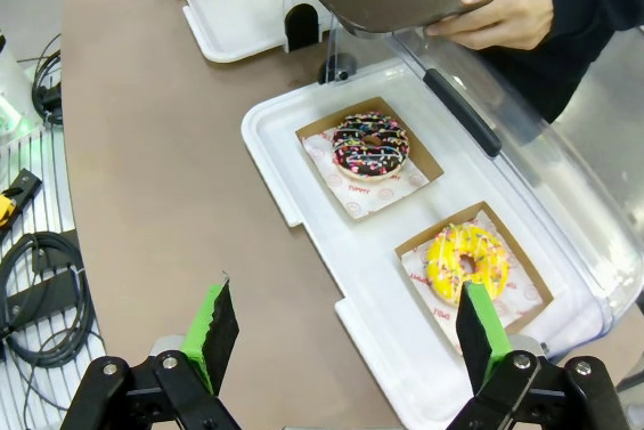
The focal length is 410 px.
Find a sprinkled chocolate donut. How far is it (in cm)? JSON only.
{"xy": [368, 140], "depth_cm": 49.3}
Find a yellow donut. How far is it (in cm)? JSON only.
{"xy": [465, 244], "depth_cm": 42.8}
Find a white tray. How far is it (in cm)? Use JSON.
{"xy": [420, 372], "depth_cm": 38.5}
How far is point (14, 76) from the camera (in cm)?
66.2
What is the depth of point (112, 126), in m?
0.54
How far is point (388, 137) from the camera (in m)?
0.49
